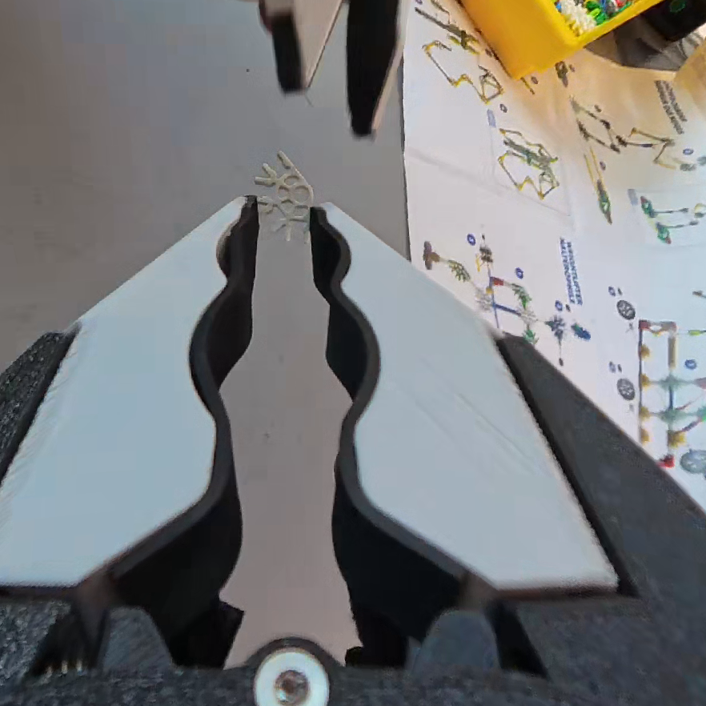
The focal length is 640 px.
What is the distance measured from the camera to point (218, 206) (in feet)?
0.850

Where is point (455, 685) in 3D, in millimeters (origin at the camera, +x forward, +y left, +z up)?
(57, -8, -26)

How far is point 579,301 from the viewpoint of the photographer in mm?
402

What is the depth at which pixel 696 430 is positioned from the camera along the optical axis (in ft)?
1.333

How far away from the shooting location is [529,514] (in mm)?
75

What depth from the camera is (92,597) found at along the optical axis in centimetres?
6.4

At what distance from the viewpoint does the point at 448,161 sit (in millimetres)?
362

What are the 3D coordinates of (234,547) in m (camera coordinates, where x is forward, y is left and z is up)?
(0.083, 0.015, -0.024)

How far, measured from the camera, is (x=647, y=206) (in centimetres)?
47.7

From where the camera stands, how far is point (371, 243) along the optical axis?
11.8 cm

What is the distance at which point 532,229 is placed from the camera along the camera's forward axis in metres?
0.394
